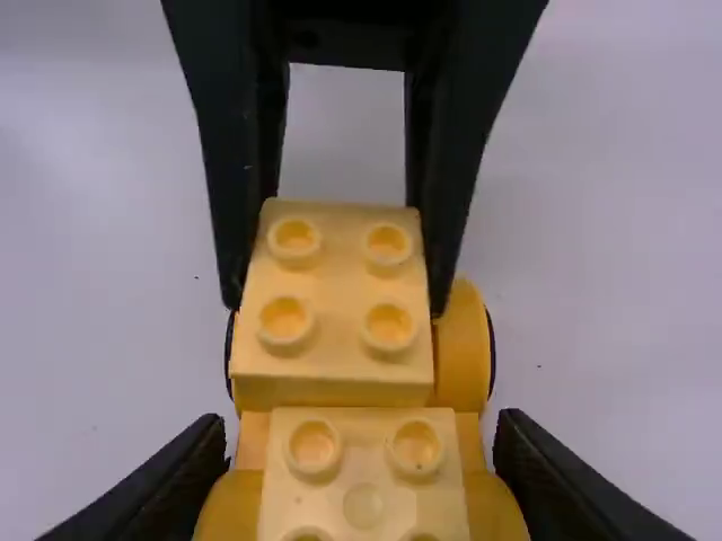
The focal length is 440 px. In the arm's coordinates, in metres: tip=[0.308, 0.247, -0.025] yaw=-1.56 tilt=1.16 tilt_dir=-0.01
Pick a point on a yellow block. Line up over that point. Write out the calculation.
Yellow block: pixel (329, 306)
Where the gripper would land: (365, 437)
Gap right in the picture ≈ -0.007 m
Gap up in the picture ≈ 0.011 m
Picture right, in the arm's axes = (cos(yaw), sin(yaw)) = (cos(-1.56), sin(-1.56)) = (0.011, -1.000)
Picture up, in the arm's axes = (-sin(yaw), cos(yaw)) = (1.000, 0.011)
Move = gap right * picture right + gap up * picture up = -0.007 * (0.011, -1.000) + 0.011 * (1.000, 0.011) = (0.011, 0.007) m
Target = tip + move = (0.308, 0.247) + (0.011, 0.007) = (0.319, 0.254) m
Distance to move = sqrt(0.011^2 + 0.007^2) = 0.013 m
Lined up before the move (within 0.02 m)? 0.013 < 0.02, so yes
